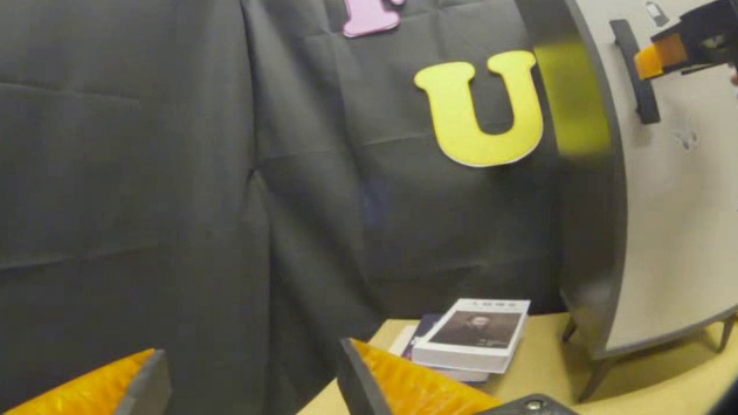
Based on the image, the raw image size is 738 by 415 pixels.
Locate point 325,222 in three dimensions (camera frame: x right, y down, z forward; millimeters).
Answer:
(-121, 49, 1057)

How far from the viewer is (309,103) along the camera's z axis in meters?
1.042

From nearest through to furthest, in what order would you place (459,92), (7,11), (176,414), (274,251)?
1. (7,11)
2. (176,414)
3. (459,92)
4. (274,251)

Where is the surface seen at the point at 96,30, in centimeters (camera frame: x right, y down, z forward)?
(-57.9, -44.9, 57.3)

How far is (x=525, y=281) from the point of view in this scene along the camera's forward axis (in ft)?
3.102

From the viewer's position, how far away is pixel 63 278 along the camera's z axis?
0.498 m

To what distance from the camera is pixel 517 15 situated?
873mm

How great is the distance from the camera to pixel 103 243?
58.7 centimetres

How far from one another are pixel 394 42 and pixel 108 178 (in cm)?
86.6

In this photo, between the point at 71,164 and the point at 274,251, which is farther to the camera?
the point at 274,251

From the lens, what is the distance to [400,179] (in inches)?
39.54

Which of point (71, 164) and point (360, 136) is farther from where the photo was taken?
point (360, 136)

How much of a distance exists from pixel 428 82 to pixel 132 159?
782mm

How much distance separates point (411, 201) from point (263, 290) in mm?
498

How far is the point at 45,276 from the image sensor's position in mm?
462

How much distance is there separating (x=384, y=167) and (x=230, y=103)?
0.487 metres

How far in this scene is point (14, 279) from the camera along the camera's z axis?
1.330 feet
